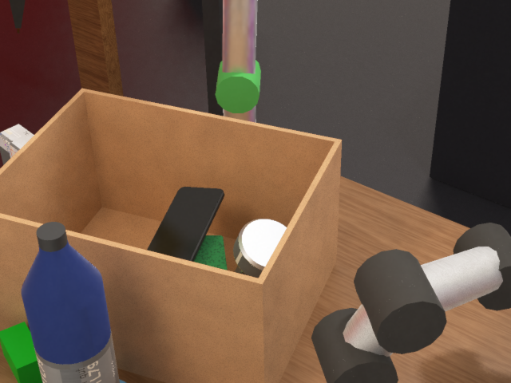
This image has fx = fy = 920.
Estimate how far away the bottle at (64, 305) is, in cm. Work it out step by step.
True span ~ 8.4 cm
Endpoints: (26, 312), (104, 298)
Span in pixels = sqrt((104 - 26)**2 + (312 - 298)**2) = 79 px
Distance from the camera = focal length * true span / span in pixels = 920 * 8.4 / 79 = 97.8 cm
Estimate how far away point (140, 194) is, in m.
1.429
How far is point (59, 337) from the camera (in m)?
0.987
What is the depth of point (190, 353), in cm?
113.5
